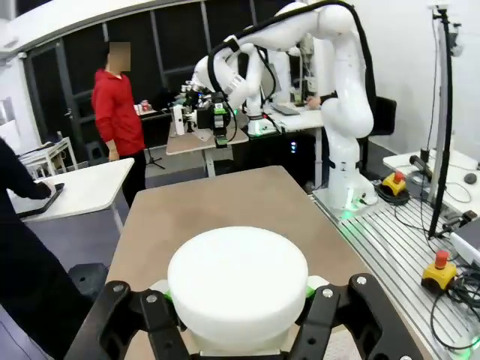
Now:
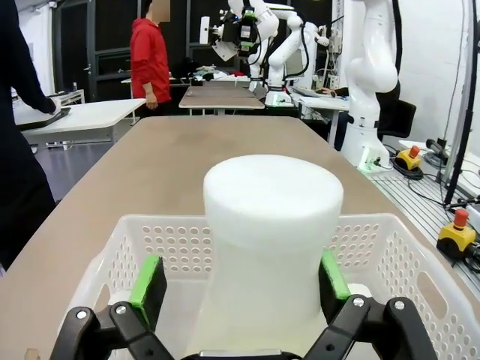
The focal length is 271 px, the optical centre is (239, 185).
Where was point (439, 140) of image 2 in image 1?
[422, 153]
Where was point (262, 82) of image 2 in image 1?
[242, 109]
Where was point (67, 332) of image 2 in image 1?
on the gripper
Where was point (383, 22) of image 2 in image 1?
[353, 62]
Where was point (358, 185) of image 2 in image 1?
[341, 259]
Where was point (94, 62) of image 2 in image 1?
[74, 106]
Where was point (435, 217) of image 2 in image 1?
[421, 249]
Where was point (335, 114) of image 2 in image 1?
[318, 130]
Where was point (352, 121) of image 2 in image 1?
[333, 166]
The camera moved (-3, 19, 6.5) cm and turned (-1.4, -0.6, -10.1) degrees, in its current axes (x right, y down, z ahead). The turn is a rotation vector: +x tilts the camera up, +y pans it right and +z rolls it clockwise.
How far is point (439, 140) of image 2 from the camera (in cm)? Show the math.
Same point in image 1: (422, 153)
Lens distortion: too large to triangulate
Depth by eye: about 104.6 cm
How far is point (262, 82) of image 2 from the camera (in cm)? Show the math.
Same point in image 1: (242, 109)
Lens distortion: small
With the camera's turn undone = (242, 109) rotated by (1.4, 0.6, 10.1) degrees = (259, 104)
Shift in y = 104 - 82 = 22 px
Pixels from centre = 104 - 185 = -81 px
Depth = (focal length * move down - pixels from centre * move ahead) / shift = (271 * 19 - (-81) * 6.5) / 22 = (5149 - (-526.5)) / 22 = 5675.5 / 22 = 258.0 cm
